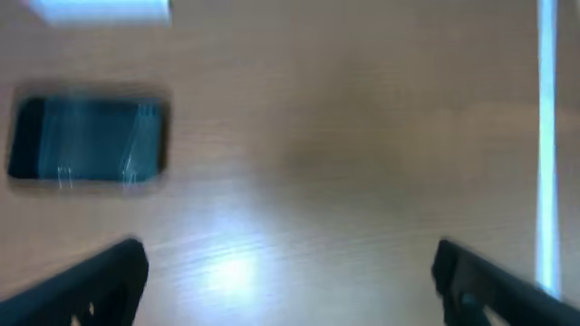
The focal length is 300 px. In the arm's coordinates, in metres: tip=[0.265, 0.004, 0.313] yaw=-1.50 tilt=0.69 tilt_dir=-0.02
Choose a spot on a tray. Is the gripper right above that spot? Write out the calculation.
Tray: at (88, 138)
Going straight down, the gripper lands at: (271, 230)
Gap right in the image: about -0.263 m
Gap up in the image: about 0.120 m
Image right, in the arm's axes = (cos(yaw), sin(yaw)) = (cos(-1.50), sin(-1.50)) = (0.071, -0.997)
Image up, in the arm's axes = (-sin(yaw), cos(yaw)) = (0.997, 0.071)
Move = gap right * image right + gap up * image up = -0.263 * (0.071, -0.997) + 0.120 * (0.997, 0.071) = (0.101, 0.271) m
Target = tip + move = (0.265, 0.004) + (0.101, 0.271) = (0.366, 0.275) m
Length of the move = sqrt(0.101^2 + 0.271^2) = 0.289 m
Lined up (within 0.02 m)? 0.289 >= 0.02, so no
